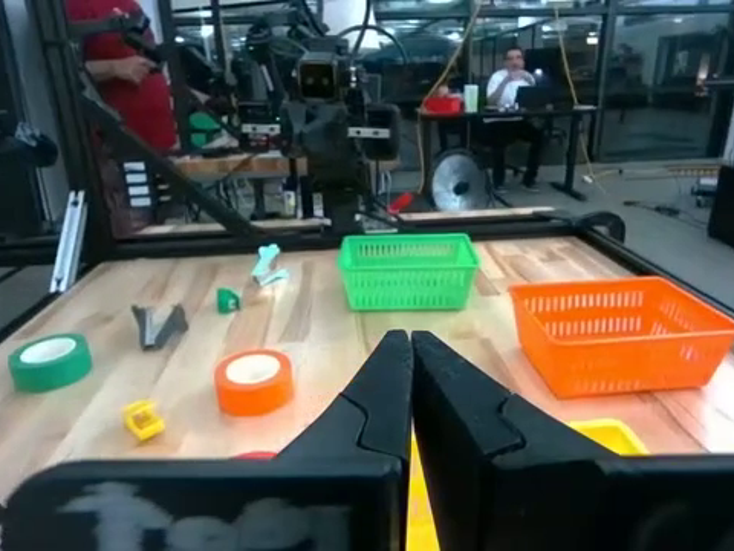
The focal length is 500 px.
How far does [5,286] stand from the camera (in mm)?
2681

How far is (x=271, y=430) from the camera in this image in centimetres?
36.9

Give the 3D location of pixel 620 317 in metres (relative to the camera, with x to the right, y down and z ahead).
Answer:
(0.240, 0.040, 0.468)

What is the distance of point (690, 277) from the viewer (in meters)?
2.67

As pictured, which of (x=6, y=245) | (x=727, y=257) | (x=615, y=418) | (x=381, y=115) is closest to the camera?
(x=615, y=418)

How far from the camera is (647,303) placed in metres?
0.46

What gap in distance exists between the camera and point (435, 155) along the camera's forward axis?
148.11 inches

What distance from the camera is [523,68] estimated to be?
397.4cm

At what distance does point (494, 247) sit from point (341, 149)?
11.65 inches

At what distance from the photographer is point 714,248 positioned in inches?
121.91

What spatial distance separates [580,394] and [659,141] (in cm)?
504.7

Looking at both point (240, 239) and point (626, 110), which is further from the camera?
point (626, 110)

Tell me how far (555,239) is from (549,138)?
152.20 inches

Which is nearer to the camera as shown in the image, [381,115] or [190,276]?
[381,115]

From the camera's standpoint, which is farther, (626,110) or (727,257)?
(626,110)

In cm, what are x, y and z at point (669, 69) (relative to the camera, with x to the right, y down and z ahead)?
(265.3, -180.6, 430.2)

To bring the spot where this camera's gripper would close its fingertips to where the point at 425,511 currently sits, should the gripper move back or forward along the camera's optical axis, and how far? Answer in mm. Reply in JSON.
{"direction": "forward", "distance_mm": 180}

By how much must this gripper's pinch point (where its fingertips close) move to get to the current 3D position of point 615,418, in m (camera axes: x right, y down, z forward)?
(0.172, 0.087, 0.256)

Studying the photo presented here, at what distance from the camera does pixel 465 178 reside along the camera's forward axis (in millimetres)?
3593

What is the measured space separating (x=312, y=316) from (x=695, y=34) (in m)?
5.12

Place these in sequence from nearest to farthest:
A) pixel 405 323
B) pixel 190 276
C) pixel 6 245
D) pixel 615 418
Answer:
pixel 615 418
pixel 405 323
pixel 190 276
pixel 6 245

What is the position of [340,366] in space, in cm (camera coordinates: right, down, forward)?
(-2.4, 8.1, 44.7)

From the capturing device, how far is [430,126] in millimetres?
3726

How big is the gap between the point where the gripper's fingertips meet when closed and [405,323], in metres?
0.41

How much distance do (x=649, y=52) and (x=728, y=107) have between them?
0.97 m

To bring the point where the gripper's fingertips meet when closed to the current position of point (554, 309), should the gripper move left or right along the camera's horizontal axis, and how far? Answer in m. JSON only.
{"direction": "right", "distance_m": 0.164}

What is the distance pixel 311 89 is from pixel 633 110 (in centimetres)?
473.9
